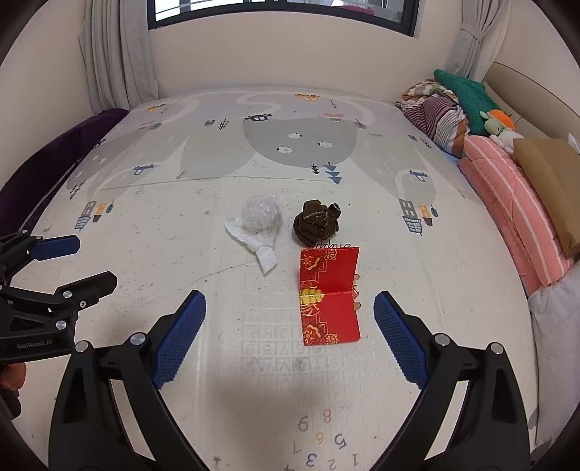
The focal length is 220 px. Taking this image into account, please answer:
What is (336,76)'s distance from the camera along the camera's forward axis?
1001 millimetres

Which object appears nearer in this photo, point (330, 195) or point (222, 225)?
point (222, 225)

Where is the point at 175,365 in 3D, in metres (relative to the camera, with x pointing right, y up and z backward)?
(-0.047, -0.054, -0.071)

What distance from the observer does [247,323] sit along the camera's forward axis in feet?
1.022

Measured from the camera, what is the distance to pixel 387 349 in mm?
293

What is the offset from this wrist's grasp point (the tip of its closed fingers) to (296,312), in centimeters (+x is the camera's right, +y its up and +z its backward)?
(0.9, -8.5, -19.9)

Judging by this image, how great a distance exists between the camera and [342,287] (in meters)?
0.345

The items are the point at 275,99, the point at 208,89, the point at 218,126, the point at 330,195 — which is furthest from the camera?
the point at 208,89

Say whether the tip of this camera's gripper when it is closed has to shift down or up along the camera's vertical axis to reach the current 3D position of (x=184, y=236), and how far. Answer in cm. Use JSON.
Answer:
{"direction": "up", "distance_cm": 2.9}

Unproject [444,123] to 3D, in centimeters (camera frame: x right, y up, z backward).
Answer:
(65.3, 46.1, -68.7)

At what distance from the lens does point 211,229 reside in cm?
40.3

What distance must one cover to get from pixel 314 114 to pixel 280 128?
0.202 meters

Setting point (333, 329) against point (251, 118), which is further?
point (251, 118)

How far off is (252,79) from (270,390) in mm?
1325

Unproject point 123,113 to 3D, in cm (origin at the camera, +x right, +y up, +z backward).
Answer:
(-94.0, 67.2, -86.1)

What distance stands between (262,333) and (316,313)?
0.088 meters

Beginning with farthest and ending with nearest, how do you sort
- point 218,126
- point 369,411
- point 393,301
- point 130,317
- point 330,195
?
point 218,126 → point 330,195 → point 130,317 → point 369,411 → point 393,301

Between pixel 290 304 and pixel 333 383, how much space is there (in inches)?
5.54

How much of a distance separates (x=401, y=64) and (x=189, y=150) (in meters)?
1.193

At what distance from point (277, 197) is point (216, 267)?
19.2cm

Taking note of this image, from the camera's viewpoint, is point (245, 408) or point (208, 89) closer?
point (245, 408)

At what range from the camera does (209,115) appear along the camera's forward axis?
30.05 inches

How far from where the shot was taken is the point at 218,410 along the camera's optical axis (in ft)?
0.737

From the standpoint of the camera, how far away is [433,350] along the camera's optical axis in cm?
6.3

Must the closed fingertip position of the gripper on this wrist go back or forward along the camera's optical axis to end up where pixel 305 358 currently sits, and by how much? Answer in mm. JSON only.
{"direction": "forward", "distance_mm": 156}

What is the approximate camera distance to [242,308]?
0.325 meters

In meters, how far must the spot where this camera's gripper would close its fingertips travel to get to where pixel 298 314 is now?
0.216
